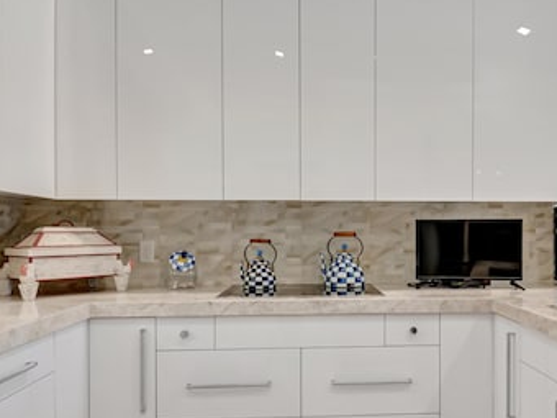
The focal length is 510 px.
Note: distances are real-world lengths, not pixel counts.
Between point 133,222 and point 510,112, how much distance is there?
1949 millimetres

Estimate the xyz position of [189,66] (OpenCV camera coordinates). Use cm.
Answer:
(-39, -64, 240)

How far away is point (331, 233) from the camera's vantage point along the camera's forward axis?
268 cm

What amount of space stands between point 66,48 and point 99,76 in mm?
183

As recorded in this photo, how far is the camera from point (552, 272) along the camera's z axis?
260cm

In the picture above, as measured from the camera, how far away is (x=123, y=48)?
2.41m

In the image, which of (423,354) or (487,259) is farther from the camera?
(487,259)

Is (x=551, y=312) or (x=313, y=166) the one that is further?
(x=313, y=166)

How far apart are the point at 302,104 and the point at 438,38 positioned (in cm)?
71

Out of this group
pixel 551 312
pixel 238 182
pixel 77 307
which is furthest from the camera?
pixel 238 182

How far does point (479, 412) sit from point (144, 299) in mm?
1489

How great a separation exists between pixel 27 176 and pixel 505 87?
212 centimetres

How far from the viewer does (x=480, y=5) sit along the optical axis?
235cm

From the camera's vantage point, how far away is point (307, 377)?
2.07 metres

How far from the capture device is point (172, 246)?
2.71 m

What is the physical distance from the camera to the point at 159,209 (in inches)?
107

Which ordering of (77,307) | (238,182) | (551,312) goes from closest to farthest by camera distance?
(551,312) < (77,307) < (238,182)

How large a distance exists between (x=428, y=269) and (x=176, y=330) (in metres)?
1.23

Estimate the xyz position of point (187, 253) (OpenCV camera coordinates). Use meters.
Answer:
(-0.43, 0.22, 2.57)

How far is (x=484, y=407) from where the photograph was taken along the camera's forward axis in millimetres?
2024

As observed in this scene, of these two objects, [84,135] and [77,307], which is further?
[84,135]

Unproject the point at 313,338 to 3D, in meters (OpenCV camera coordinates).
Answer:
(0.15, 0.54, 2.08)

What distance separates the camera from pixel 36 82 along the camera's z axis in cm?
227
